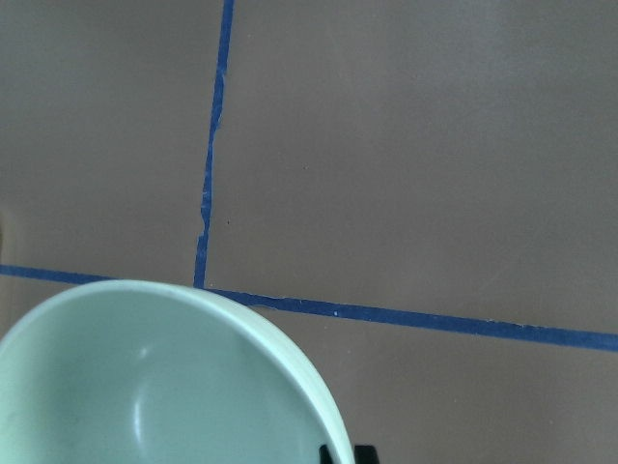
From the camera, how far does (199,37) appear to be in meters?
0.38

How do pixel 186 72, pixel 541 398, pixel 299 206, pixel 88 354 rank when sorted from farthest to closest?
pixel 186 72
pixel 299 206
pixel 541 398
pixel 88 354

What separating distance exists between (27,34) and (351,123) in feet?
1.16

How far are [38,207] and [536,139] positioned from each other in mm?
422

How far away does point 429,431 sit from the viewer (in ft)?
0.95

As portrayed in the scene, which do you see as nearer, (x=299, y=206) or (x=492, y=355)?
(x=492, y=355)

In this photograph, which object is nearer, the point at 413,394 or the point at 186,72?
the point at 413,394

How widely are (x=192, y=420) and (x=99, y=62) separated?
0.35 metres

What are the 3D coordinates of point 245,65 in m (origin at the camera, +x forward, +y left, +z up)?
(0.358, 0.052, 0.133)

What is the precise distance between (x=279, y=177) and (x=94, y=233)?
7.11 inches

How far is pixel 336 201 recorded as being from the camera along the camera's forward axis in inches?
12.76

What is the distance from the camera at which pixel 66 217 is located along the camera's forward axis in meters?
0.41

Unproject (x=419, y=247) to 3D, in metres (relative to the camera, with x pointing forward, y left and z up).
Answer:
(0.303, -0.074, -0.012)

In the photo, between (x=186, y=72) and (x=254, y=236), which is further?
(x=186, y=72)

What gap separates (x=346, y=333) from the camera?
1.029 feet

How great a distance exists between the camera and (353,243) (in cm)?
31.7

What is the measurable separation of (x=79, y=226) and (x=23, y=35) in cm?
21.3

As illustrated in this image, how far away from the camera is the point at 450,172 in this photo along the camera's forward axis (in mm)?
300

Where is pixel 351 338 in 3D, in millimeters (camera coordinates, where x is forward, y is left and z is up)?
(312, -29, -76)

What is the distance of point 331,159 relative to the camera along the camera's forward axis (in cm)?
32.8

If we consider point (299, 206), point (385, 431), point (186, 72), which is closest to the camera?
point (385, 431)

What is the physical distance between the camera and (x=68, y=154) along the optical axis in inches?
16.19

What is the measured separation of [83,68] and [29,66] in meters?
0.07
